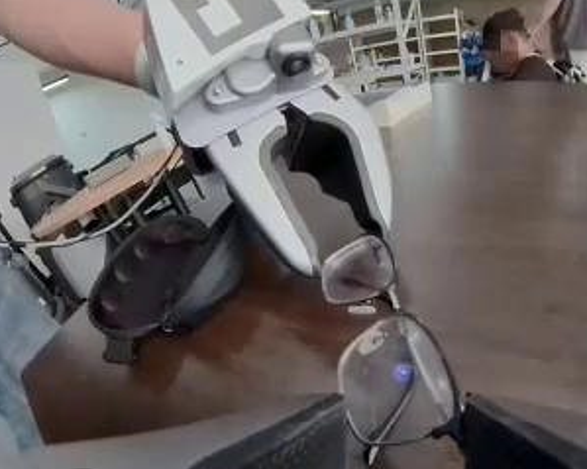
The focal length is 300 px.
[request] In this picture, how far from the camera is the surface at 281,4 (m)? No need to be exact.
[reply] 0.17
[request] Give the depth of the surface at 375,250 relative to the camera. In m, please. No need to be exact.
[reply] 0.17
[request] Could you check which is nearer to the camera, the surface at 226,52 or the surface at 360,122?
[reply] surface at 226,52
[request] Determine whether the surface at 240,181 is located at a distance greater than 0.3 meters from the camera. Reply YES or NO.
[reply] NO
